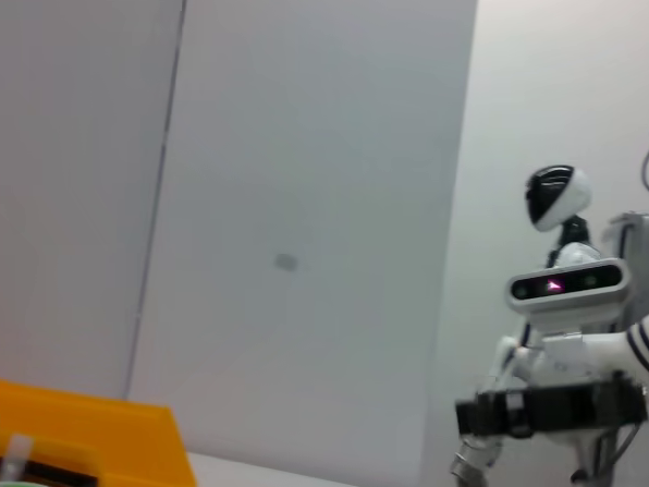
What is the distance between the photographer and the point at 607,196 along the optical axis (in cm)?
247.9

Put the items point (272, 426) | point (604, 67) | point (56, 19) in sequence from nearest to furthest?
1. point (56, 19)
2. point (272, 426)
3. point (604, 67)

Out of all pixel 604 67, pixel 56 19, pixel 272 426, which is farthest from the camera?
pixel 604 67

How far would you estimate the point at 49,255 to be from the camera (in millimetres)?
695

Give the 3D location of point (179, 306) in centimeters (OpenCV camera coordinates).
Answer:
(-19.3, 8.4, 87.7)

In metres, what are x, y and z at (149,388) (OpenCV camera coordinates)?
(-0.229, 0.190, 0.871)

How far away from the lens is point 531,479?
2477 millimetres

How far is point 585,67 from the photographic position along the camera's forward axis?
99.92 inches

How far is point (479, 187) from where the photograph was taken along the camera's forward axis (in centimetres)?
258.0

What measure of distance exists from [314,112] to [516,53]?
195.1 centimetres

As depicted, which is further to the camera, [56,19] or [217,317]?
[217,317]

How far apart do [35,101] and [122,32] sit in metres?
0.182

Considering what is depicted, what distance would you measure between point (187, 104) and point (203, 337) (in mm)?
319

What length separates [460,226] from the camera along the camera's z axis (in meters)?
2.588

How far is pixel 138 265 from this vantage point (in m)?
0.874

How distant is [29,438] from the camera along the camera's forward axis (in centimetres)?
43.4

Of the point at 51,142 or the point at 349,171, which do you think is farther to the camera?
the point at 349,171

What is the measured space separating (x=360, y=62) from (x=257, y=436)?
50.2 centimetres

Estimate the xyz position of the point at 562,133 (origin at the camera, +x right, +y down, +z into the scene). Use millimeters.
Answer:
(892, -414, 2522)

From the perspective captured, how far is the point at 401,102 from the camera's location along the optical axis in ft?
2.827

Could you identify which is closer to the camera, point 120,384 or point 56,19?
point 56,19

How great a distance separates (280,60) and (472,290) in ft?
6.004

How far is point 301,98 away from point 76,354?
427 mm
